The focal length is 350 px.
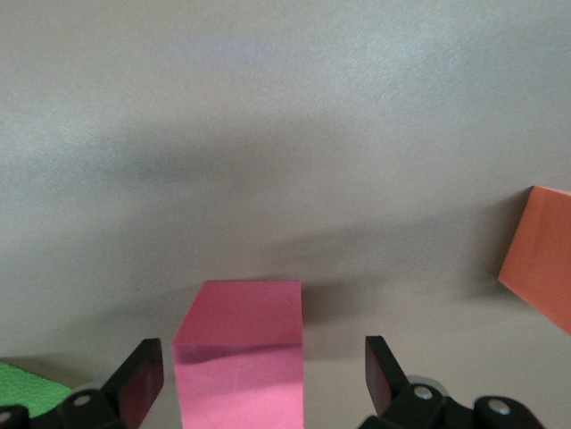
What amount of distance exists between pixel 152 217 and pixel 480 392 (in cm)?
24.1

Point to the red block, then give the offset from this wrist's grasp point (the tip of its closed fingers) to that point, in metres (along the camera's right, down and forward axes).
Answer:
[241,353], offset (-0.009, -0.002, -0.019)

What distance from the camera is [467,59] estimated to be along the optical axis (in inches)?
6.66

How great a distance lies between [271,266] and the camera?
20.3cm

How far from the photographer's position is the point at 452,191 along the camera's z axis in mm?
189

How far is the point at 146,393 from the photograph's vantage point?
0.132 meters

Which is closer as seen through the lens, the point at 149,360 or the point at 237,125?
the point at 149,360

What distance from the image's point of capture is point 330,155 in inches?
7.24

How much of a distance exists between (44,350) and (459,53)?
0.301 m

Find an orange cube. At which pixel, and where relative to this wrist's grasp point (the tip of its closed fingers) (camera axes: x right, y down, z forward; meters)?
[540,268], offset (0.139, -0.033, 0.010)

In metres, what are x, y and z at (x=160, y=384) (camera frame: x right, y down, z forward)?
(-0.054, 0.072, 0.146)

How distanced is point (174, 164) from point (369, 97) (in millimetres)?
108

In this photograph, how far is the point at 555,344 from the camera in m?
0.218

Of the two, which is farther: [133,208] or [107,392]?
[133,208]

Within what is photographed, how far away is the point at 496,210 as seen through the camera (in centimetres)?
19.2

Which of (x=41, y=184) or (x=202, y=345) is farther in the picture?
(x=41, y=184)

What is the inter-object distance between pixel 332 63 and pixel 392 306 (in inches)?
5.62

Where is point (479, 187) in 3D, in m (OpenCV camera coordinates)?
(0.105, -0.016, 0.188)

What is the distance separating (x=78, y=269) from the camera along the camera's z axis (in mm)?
205
